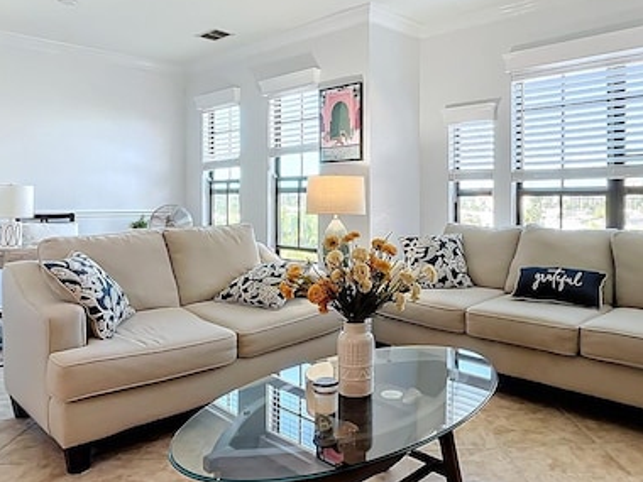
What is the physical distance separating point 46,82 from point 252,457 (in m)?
5.44

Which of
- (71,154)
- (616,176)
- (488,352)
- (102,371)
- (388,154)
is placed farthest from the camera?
(71,154)

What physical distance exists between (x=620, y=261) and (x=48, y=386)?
3160 millimetres

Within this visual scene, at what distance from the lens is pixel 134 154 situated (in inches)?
254

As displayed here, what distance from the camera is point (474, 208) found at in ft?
15.5

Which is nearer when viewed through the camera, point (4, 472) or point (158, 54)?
point (4, 472)

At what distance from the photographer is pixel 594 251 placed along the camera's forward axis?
3.34 meters

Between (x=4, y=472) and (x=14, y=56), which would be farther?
(x=14, y=56)

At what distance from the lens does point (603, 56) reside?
3806mm

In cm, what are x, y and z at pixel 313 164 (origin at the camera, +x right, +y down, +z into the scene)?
(-6, -75, 537)

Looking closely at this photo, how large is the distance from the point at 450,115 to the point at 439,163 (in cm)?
43

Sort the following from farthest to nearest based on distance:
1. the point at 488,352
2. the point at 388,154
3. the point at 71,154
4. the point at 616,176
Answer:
1. the point at 71,154
2. the point at 388,154
3. the point at 616,176
4. the point at 488,352

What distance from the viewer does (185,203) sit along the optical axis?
688 cm

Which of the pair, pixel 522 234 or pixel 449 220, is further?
pixel 449 220

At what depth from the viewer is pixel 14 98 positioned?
558 cm

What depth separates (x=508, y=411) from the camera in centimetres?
293

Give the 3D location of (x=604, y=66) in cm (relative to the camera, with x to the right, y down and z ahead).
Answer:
(208, -127, 382)

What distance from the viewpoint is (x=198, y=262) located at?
3558 millimetres

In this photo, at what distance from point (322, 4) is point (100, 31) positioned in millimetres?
2293

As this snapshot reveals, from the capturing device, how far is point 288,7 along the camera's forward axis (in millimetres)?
4653

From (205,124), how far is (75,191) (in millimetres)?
1618

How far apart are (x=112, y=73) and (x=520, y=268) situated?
16.2 ft

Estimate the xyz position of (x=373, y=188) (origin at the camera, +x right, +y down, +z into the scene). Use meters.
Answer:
(0.45, -0.45, 4.61)
